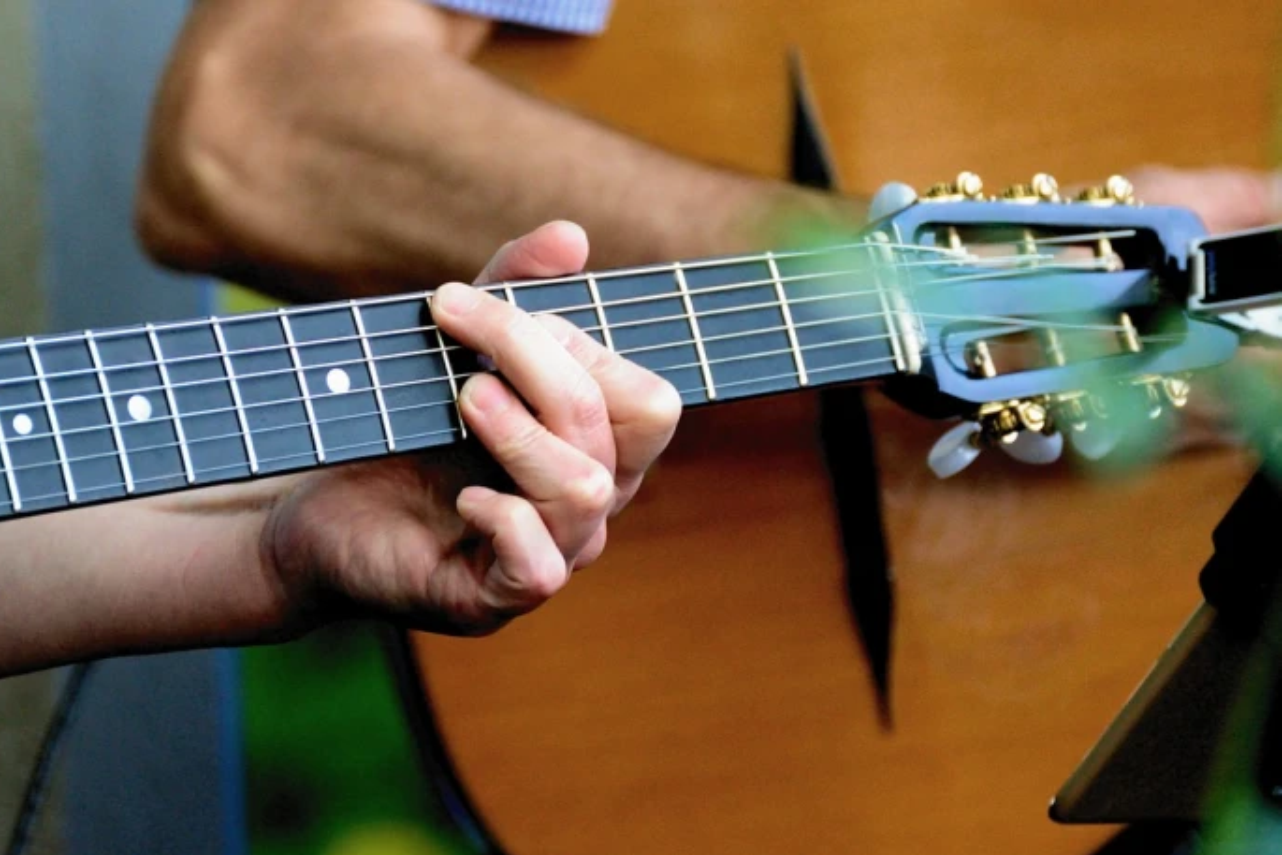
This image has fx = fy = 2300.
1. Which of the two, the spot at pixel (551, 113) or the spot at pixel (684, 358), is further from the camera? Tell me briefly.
Farther: the spot at pixel (551, 113)
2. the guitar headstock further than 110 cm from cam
no
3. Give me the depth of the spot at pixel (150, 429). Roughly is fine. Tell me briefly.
73 cm, roughly.
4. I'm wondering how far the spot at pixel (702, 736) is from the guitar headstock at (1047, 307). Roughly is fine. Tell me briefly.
Estimated: 30 cm.
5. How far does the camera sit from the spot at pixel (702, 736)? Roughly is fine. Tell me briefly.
I'd say 104 cm.
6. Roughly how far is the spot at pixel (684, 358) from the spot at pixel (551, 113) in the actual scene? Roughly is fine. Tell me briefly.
~25 cm
